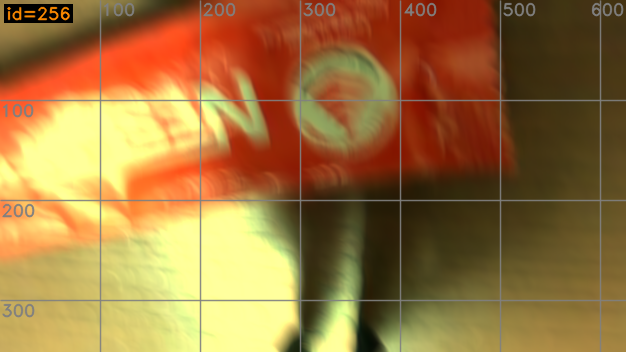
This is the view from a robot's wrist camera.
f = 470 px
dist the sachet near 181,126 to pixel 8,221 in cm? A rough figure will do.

4 cm

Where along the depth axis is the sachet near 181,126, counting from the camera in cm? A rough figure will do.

7 cm

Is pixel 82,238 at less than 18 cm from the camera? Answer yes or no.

yes

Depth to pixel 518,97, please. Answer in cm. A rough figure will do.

7 cm

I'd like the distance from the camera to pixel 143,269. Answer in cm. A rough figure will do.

9 cm

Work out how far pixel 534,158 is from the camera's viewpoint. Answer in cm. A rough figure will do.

8 cm

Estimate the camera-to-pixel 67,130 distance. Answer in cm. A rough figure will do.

8 cm

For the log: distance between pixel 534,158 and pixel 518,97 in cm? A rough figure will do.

1 cm

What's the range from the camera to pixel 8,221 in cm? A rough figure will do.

8 cm

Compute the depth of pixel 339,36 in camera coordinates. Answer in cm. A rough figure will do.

7 cm

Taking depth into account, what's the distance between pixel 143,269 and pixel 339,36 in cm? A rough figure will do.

6 cm

